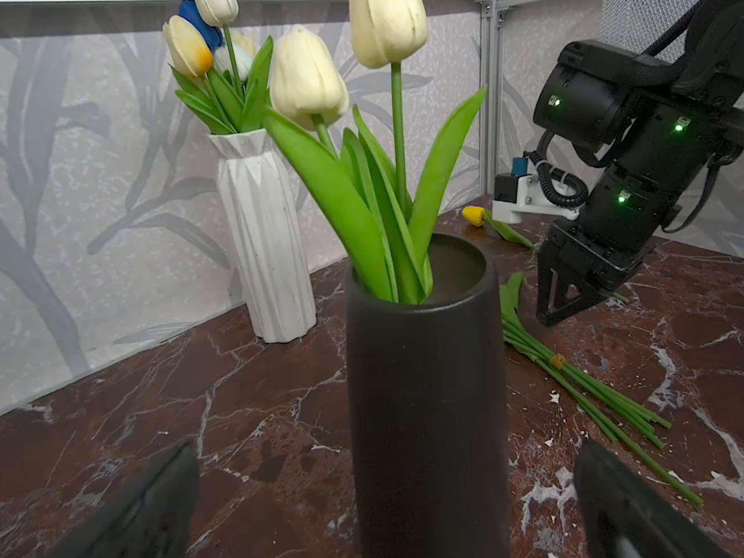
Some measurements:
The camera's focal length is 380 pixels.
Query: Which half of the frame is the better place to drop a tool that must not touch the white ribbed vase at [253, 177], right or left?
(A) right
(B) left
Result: A
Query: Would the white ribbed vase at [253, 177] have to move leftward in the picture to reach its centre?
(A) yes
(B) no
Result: B
